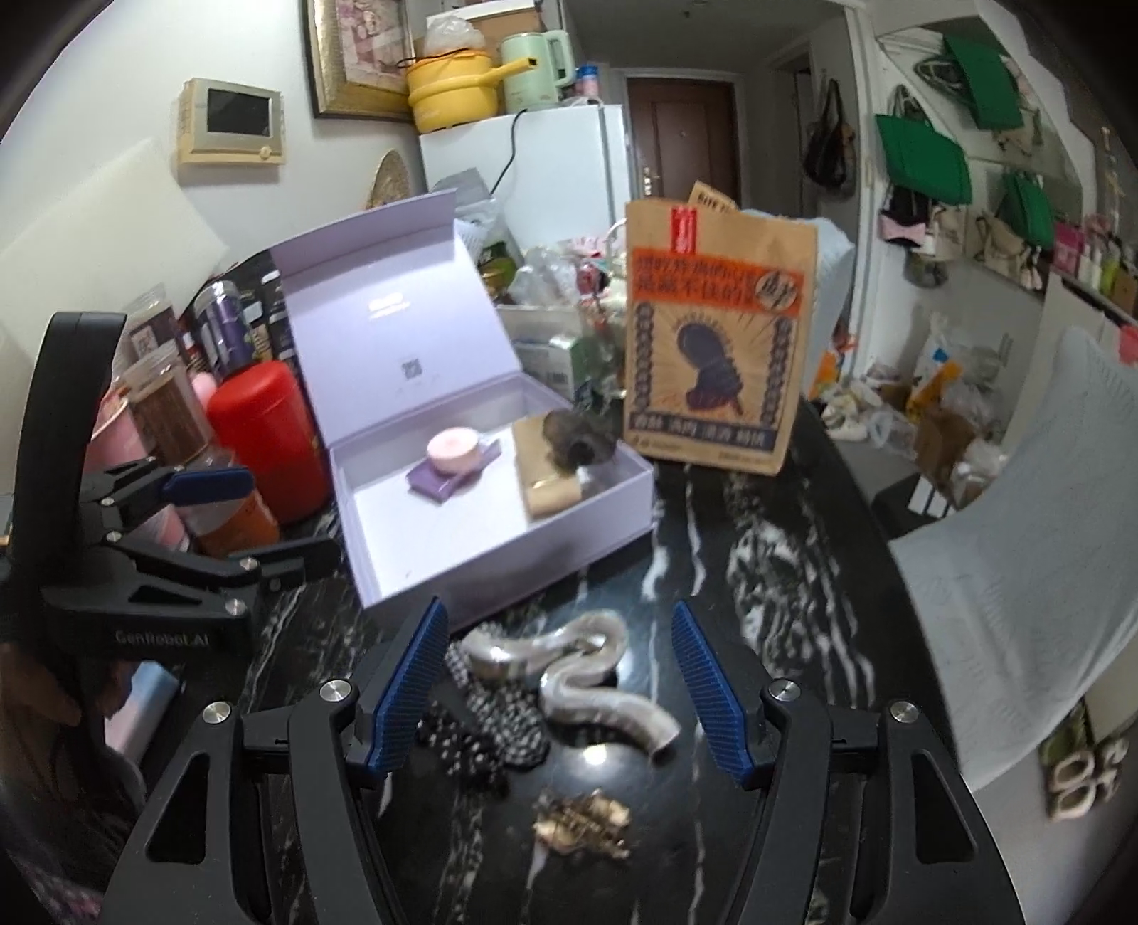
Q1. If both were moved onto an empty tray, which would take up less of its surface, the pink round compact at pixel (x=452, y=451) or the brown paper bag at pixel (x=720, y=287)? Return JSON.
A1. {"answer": "the pink round compact"}

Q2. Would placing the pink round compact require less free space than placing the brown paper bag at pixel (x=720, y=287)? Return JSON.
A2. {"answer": "yes"}

